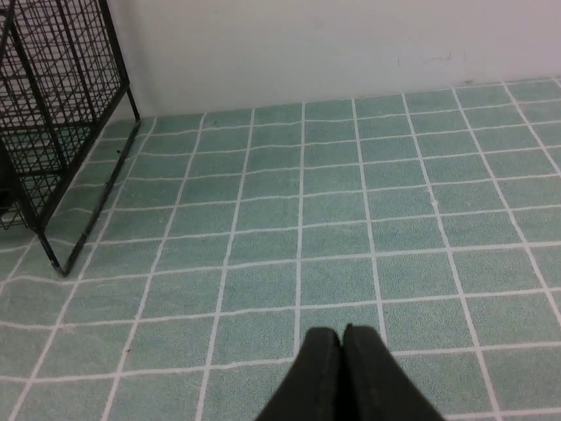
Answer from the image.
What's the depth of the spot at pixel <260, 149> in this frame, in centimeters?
51.5 cm
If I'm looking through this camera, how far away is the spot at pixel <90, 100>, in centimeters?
51.3 cm
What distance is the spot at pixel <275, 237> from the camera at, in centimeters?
41.1 cm
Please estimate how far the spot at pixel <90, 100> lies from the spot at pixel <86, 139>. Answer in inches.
2.0 in
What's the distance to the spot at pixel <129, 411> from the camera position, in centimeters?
30.9 cm
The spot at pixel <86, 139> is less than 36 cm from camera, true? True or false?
false
